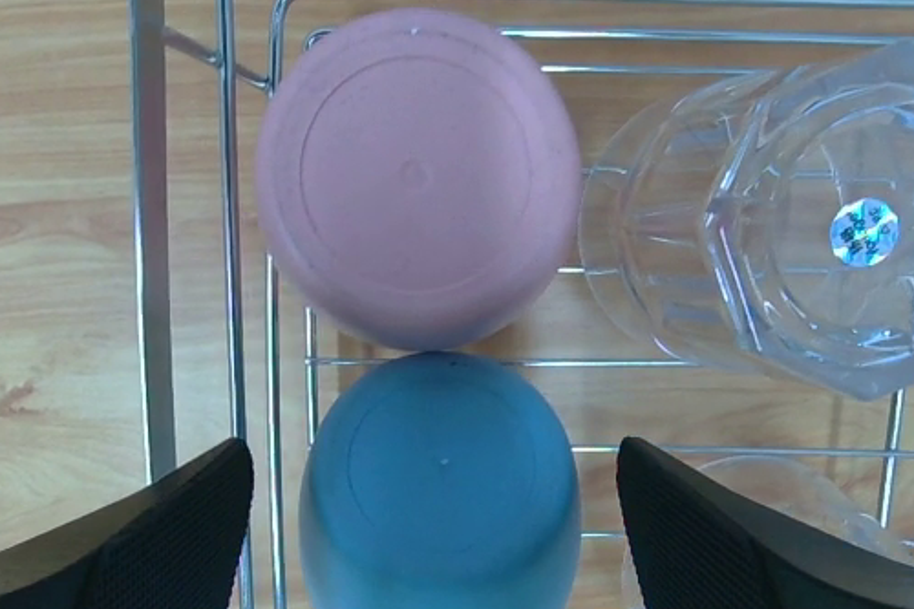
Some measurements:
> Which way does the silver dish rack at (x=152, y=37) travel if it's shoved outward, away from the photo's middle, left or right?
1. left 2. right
1.
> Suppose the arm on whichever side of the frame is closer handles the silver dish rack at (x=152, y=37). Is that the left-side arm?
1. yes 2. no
1.
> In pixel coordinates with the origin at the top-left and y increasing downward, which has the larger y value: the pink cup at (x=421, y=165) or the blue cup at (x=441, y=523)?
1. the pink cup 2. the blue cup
2.
